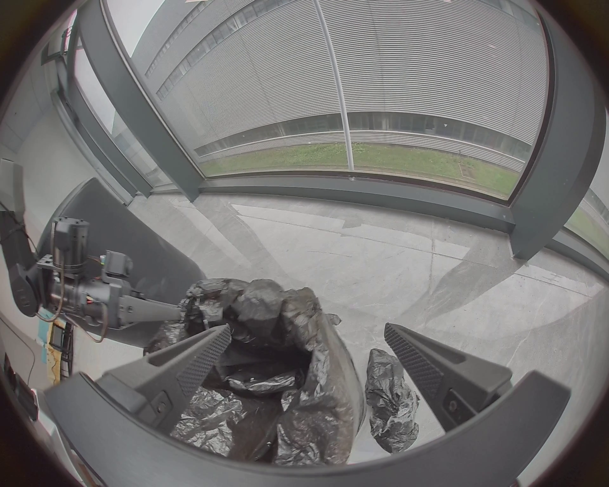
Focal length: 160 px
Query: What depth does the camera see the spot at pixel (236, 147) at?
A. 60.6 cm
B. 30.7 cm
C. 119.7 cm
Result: A. 60.6 cm
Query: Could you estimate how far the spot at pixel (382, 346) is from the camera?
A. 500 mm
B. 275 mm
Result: B. 275 mm
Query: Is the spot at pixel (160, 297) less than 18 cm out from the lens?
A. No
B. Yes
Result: A. No
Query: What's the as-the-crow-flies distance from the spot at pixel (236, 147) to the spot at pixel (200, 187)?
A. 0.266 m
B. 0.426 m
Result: B. 0.426 m
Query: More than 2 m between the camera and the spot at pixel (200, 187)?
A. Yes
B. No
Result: B. No
